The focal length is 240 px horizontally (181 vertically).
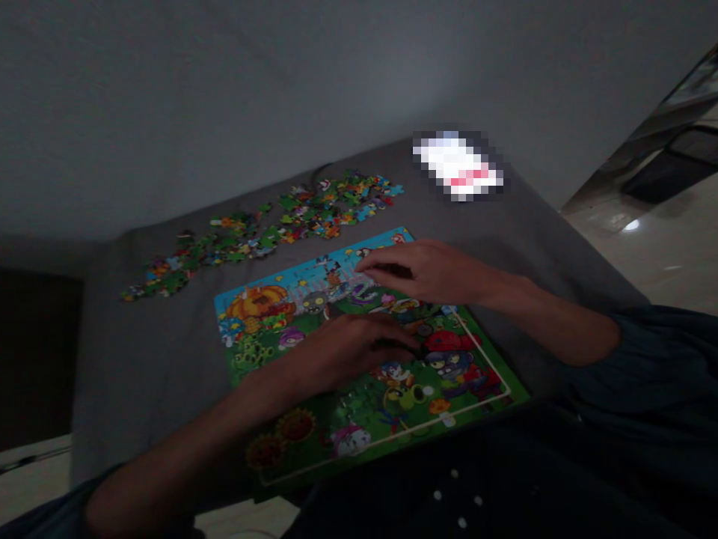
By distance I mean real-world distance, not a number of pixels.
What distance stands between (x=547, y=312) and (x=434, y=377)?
14.8cm

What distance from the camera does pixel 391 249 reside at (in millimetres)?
204

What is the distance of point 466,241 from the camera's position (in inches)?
11.64

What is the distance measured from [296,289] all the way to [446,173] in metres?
0.309

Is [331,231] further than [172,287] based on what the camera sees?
No

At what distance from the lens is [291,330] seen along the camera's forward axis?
0.325 metres

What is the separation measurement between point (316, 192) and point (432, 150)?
0.202m

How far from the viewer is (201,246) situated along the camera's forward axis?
1.418 feet

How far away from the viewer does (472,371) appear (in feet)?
0.761

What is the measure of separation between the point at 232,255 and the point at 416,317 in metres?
0.302

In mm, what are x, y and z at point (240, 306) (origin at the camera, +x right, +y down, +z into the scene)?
(-158, 69, 367)

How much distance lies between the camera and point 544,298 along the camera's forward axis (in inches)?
6.87

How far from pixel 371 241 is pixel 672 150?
1338 millimetres

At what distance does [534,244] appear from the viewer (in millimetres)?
270

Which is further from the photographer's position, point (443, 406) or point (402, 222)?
point (402, 222)

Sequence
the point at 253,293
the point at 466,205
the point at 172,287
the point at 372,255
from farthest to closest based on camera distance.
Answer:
the point at 172,287 → the point at 253,293 → the point at 466,205 → the point at 372,255

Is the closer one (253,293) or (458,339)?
(458,339)

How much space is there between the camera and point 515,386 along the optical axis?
214 millimetres

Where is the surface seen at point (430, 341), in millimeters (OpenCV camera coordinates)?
(80, 108, 259)

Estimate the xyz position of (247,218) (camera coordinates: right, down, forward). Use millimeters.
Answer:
(-176, -112, 434)

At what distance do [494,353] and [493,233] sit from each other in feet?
0.645

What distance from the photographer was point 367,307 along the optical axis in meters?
0.304

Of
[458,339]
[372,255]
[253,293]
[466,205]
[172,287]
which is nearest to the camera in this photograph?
[372,255]
